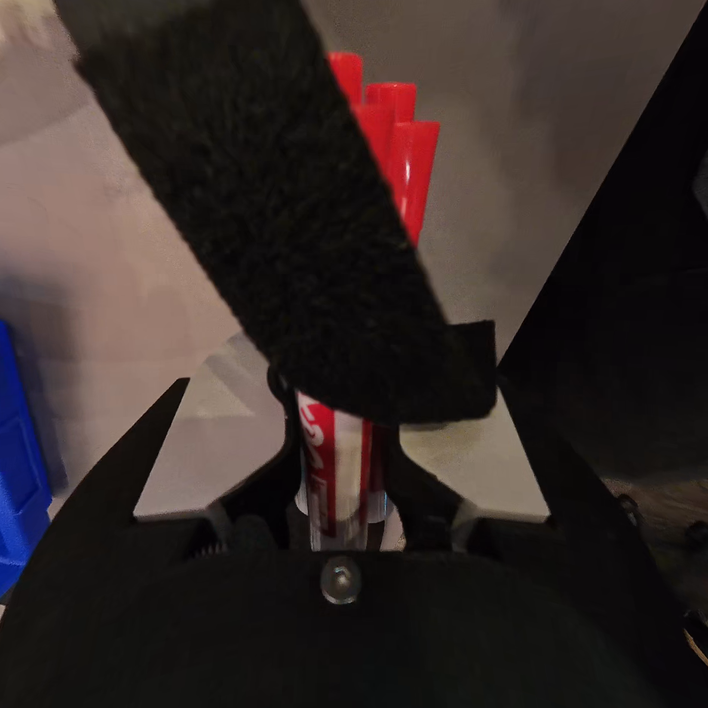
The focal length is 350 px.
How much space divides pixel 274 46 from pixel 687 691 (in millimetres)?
89

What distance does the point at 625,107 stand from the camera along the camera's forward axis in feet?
0.55

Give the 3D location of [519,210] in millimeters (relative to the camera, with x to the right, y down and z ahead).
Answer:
(92, -80, 192)

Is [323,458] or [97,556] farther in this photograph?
[323,458]

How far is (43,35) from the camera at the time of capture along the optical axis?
15.0 cm

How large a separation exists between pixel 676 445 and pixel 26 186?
0.51 m

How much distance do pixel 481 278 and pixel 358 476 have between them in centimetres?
16.5

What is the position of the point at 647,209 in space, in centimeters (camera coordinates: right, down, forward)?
(20.6, -10.2, 24.5)

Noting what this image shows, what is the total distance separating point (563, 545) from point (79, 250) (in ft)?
0.86

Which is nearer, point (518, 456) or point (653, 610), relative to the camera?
point (653, 610)

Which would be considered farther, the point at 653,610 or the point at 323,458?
the point at 323,458

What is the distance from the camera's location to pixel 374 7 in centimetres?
14.8

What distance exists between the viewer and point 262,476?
0.07 m

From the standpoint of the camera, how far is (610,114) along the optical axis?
169mm

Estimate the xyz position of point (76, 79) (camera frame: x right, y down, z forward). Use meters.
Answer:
(-0.135, -0.134, 0.159)

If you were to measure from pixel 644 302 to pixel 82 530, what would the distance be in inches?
13.93

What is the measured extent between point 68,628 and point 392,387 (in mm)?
58

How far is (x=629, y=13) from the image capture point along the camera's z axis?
15.0 centimetres

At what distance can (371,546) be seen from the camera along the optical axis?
323 mm

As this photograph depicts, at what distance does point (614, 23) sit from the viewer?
0.15m

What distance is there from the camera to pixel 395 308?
0.159ft
